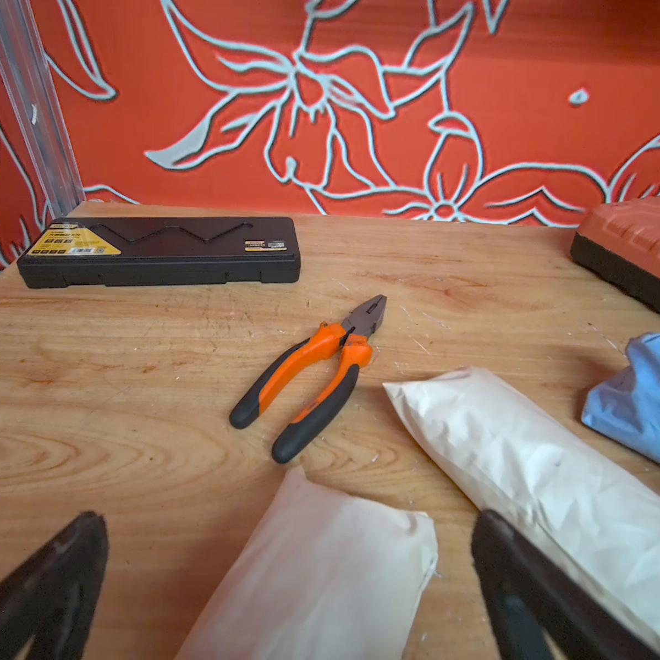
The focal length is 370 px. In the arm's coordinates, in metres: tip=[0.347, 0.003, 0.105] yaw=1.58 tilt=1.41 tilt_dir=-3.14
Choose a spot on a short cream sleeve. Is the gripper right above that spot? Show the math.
Short cream sleeve: at (317, 577)
Going straight down, the gripper lands at: (285, 604)
Offset right in the image ≈ 0.011 m
Offset up in the image ≈ 0.007 m
Image right, in the arm's axes = (cos(yaw), sin(yaw)) = (cos(1.58), sin(1.58)) = (-0.009, 1.000)
Image up, in the arm's axes = (-sin(yaw), cos(yaw)) = (-1.000, -0.009)
Move = offset right · image right + offset up · image up = 0.011 · (-0.009, 1.000) + 0.007 · (-1.000, -0.009) = (-0.007, 0.011) m
Target = tip + move = (0.347, 0.003) + (-0.007, 0.011) = (0.340, 0.014) m
Distance to move = √((-0.007)² + 0.011²) = 0.013 m
Lined up (within 0.02 m)? 0.013 < 0.02, so yes
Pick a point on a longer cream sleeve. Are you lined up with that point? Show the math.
Longer cream sleeve: at (554, 485)
Going straight down, the gripper lands at: (285, 604)
Offset right in the image ≈ 0.112 m
Offset up in the image ≈ 0.040 m
Image right, in the arm's axes = (cos(yaw), sin(yaw)) = (cos(1.58), sin(1.58)) = (-0.009, 1.000)
Image up, in the arm's axes = (-sin(yaw), cos(yaw)) = (-1.000, -0.009)
Move = offset right · image right + offset up · image up = 0.112 · (-0.009, 1.000) + 0.040 · (-1.000, -0.009) = (-0.041, 0.112) m
Target = tip + move = (0.347, 0.003) + (-0.041, 0.112) = (0.306, 0.115) m
Distance to move = √((-0.041)² + 0.112²) = 0.119 m
Lined up (within 0.02 m)? 0.119 ≥ 0.02, so no
